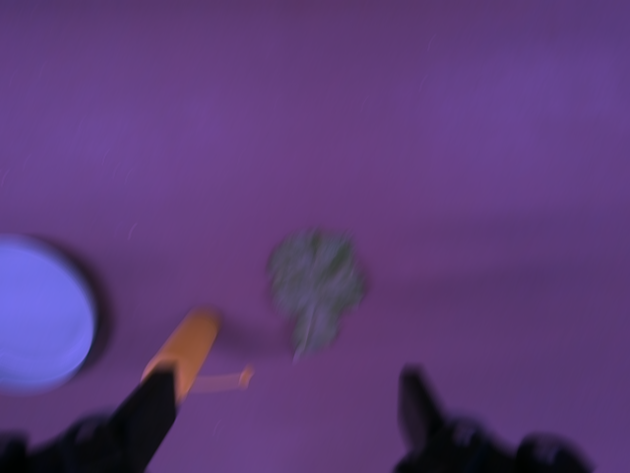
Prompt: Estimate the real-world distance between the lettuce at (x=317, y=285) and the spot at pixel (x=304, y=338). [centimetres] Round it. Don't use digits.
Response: Seven centimetres.

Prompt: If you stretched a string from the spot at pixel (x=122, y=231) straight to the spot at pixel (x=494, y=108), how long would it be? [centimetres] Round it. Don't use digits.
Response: Forty-eight centimetres.

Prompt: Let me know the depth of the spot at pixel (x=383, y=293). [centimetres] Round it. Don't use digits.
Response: Fifty centimetres.

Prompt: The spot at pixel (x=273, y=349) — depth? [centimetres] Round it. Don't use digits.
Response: Fifty-one centimetres.

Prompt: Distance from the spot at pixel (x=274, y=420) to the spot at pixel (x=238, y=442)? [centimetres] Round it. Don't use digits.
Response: Six centimetres.

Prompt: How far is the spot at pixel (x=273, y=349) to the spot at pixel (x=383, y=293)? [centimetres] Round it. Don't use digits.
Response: Seventeen centimetres.

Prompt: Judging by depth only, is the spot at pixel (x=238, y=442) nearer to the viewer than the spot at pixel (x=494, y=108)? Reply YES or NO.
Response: NO.

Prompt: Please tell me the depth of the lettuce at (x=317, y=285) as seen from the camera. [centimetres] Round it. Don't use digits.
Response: Forty-nine centimetres.

